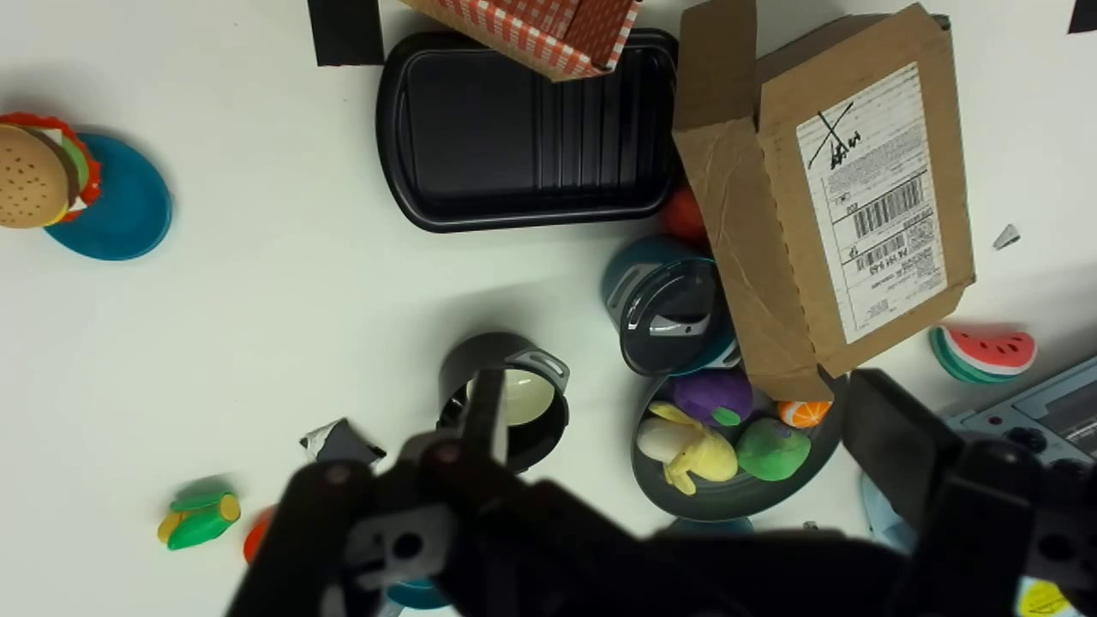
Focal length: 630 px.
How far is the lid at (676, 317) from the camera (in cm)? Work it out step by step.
Actual size ≈ 9.5 cm
Opposite edges: (619, 329), (725, 308)
Size in the image = √((725 - 619)² + (329 - 308)²) = 108 px
Distance = focal length · actual size / size in the image = 630 · 9.5 / 108 = 55.4 cm
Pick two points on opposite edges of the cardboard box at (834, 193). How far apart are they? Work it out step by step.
Actual size ≈ 20.5 cm
Opposite edges: (701, 206), (964, 181)
Size in the image = √((964 - 701)² + (206 - 181)²) = 264 px
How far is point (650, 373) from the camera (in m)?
0.54
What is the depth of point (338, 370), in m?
0.59
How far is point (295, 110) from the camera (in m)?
0.48
